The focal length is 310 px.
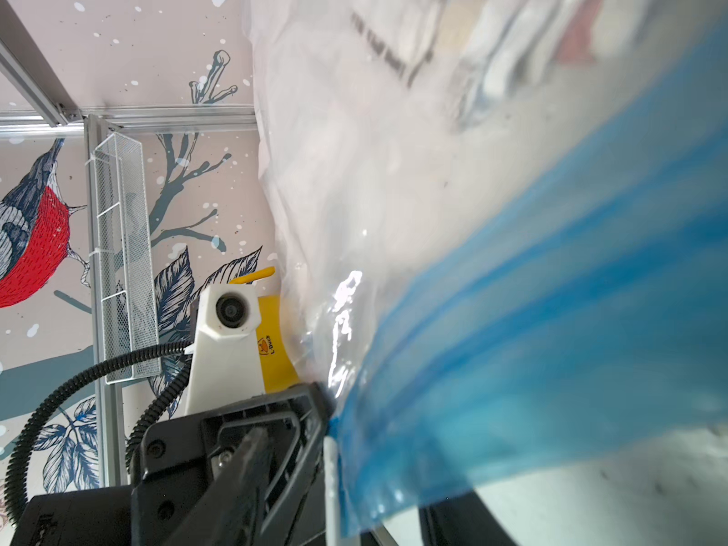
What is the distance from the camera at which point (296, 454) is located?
0.12 m

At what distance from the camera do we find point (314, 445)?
11.1 centimetres

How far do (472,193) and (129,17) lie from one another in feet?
2.35

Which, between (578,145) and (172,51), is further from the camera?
(172,51)

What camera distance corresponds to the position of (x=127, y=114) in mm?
651

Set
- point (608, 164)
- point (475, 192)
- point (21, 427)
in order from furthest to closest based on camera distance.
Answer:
point (21, 427), point (475, 192), point (608, 164)

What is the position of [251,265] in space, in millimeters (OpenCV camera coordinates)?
(-267, -17, 703)

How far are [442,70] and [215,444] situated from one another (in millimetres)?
174

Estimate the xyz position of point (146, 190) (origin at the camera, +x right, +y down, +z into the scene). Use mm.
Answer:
(-501, -177, 661)

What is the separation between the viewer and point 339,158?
155 millimetres

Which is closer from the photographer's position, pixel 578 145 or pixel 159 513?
pixel 578 145

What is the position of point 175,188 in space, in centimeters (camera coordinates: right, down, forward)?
(-44.5, -18.7, 68.3)

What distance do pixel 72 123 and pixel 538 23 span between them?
887 millimetres

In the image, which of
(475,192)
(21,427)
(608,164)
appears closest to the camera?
(608,164)

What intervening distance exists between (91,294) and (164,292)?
12.5 centimetres

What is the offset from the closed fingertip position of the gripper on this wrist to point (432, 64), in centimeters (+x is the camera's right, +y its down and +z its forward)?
(3.2, -12.1, 1.8)

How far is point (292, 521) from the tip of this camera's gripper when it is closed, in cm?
5.0

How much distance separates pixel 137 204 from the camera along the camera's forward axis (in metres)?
0.60

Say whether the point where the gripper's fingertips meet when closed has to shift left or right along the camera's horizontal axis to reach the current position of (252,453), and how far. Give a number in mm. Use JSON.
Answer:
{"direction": "left", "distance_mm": 23}

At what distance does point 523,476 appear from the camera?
0.371 feet

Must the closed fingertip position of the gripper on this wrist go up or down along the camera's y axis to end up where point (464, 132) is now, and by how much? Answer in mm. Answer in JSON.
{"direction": "up", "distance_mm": 94}

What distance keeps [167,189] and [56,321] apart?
33.4 centimetres

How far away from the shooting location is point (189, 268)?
0.66 meters

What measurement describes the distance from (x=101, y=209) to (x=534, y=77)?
0.75 m

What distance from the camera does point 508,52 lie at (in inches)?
3.48

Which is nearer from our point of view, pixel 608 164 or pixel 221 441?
pixel 608 164

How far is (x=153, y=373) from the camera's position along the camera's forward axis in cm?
52.9
